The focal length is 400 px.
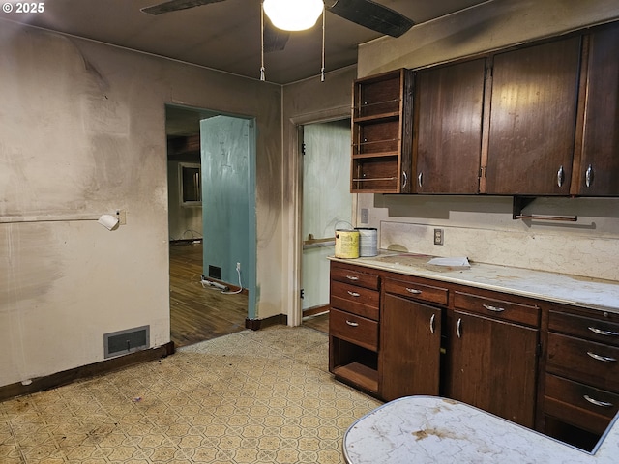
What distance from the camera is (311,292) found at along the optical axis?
440 cm

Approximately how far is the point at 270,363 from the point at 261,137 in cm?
210

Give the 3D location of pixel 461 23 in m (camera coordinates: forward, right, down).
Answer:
(2.46, 0.94, -1.29)

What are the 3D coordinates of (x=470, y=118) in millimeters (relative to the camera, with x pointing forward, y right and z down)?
(2330, 943, -666)

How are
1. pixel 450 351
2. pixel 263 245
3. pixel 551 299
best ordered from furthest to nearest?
pixel 263 245, pixel 450 351, pixel 551 299

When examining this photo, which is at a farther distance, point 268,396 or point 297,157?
point 297,157

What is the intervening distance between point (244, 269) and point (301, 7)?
13.3ft

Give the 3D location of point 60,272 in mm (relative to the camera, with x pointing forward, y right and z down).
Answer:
(2773, -1737, 280)

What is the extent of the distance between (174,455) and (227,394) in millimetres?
643

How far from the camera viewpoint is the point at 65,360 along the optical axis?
282 centimetres

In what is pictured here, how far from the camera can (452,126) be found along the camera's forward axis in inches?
95.0

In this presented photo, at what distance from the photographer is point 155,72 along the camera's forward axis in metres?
3.13

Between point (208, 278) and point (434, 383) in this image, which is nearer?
point (434, 383)

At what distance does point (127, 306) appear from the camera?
10.2 ft

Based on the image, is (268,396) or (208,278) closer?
(268,396)

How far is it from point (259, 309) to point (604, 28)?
3.32 m

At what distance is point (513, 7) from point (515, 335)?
1813mm

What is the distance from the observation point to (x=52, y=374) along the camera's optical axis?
2768 millimetres

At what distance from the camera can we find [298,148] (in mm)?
3979

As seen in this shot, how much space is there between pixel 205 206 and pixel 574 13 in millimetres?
4775

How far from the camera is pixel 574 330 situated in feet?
5.71

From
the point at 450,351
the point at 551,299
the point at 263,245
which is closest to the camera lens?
the point at 551,299

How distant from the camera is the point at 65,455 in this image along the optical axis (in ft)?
6.73
